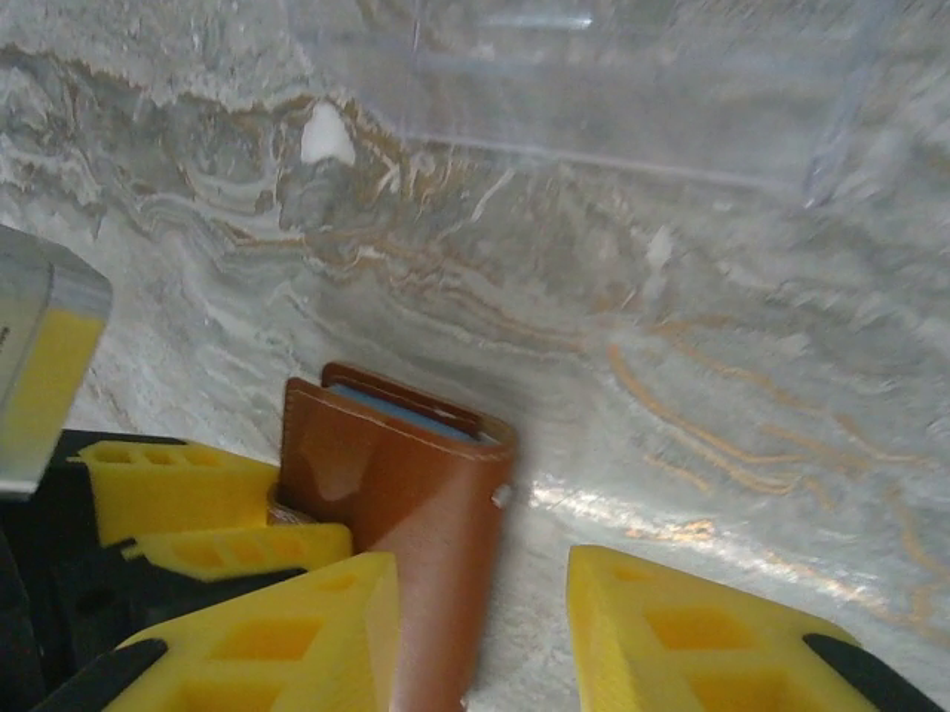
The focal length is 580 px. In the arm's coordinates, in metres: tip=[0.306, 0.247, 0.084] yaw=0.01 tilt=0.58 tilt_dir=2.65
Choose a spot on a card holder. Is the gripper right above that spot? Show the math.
Card holder: at (397, 463)
Spot straight below the gripper: (610, 450)
Gap right in the picture ~ -0.053 m
Gap up in the picture ~ -0.004 m
Picture right, in the arm's axes = (cos(yaw), sin(yaw)) = (cos(0.01), sin(0.01)) = (1.000, 0.010)
Picture up, in the arm's axes = (-sin(yaw), cos(yaw)) = (-0.010, 1.000)
Move = gap right * picture right + gap up * picture up = -0.053 * (1.000, 0.010) + (-0.004) * (-0.010, 1.000) = (-0.053, -0.005) m
New position = tip + move = (0.306, 0.247) + (-0.053, -0.005) = (0.253, 0.242) m
Length of the move = sqrt((-0.053)**2 + (-0.005)**2) = 0.053 m
Lined up (within 0.02 m)? 0.053 >= 0.02, so no
